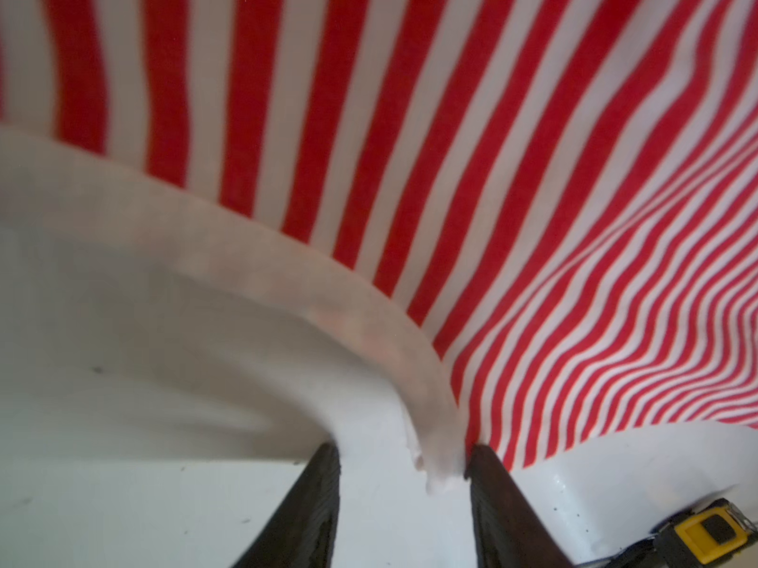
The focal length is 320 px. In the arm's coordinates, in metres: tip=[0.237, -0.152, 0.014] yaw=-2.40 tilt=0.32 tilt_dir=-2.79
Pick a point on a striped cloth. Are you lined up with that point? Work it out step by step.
Striped cloth: pixel (582, 174)
Where the gripper would land: (394, 431)
Gap right in the picture ≈ 0.040 m
Gap up in the picture ≈ 0.076 m
Picture right, in the arm's axes = (cos(yaw), sin(yaw)) = (cos(-2.40), sin(-2.40)) = (-0.737, -0.675)
Picture up, in the arm's axes = (-sin(yaw), cos(yaw)) = (0.675, -0.737)
Move = gap right × picture right + gap up × picture up = 0.040 × (-0.737, -0.675) + 0.076 × (0.675, -0.737) = (0.022, -0.083) m
Goal = tip + move = (0.237, -0.152) + (0.022, -0.083) = (0.259, -0.235) m
Distance to move = √(0.022² + (-0.083)²) = 0.086 m
Lined up (within 0.02 m)? 0.086 ≥ 0.02, so no
